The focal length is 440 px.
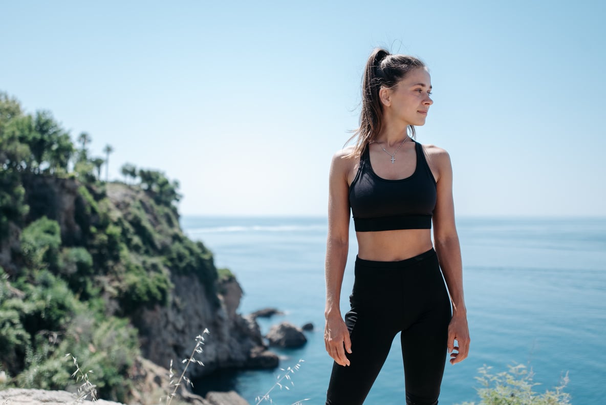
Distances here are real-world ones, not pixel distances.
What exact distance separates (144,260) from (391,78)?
3079cm

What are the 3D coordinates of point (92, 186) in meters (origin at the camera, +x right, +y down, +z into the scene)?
(-14.92, -1.16, 31.36)

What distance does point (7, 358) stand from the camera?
12938 millimetres

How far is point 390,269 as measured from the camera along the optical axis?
85.4 inches

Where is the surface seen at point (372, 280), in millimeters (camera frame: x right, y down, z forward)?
(342, 384, 2180)

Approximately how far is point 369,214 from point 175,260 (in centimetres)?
3439

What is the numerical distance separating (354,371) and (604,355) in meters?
5.23

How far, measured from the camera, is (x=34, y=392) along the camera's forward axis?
3398mm

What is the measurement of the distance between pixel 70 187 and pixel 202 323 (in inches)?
548

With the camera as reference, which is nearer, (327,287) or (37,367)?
(327,287)

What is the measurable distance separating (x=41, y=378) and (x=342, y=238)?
1330cm

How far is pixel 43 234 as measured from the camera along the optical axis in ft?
70.7

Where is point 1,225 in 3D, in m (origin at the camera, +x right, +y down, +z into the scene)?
(-13.07, 1.00, 19.12)

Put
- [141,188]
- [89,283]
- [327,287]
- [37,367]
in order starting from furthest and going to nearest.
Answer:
[141,188] > [89,283] > [37,367] > [327,287]

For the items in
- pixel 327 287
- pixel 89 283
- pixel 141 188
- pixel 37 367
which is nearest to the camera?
pixel 327 287

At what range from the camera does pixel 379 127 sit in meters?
2.45

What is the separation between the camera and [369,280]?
2.18 metres

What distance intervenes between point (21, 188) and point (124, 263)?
303 inches

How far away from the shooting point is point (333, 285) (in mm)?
2180

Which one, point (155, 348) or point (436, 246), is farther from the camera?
point (155, 348)

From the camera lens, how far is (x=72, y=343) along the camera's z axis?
618 inches

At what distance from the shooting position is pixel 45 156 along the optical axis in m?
27.1
